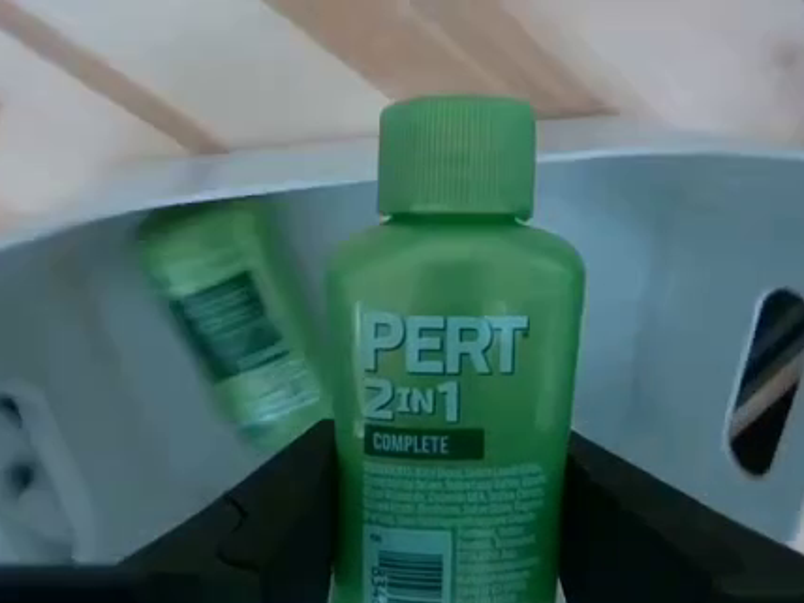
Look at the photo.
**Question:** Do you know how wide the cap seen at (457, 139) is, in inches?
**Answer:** 0.8 in

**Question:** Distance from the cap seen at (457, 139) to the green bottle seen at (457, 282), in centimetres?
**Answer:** 1.9 cm

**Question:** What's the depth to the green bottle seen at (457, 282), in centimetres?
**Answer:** 7.7 cm

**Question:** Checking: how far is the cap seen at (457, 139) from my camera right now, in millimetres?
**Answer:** 79 mm

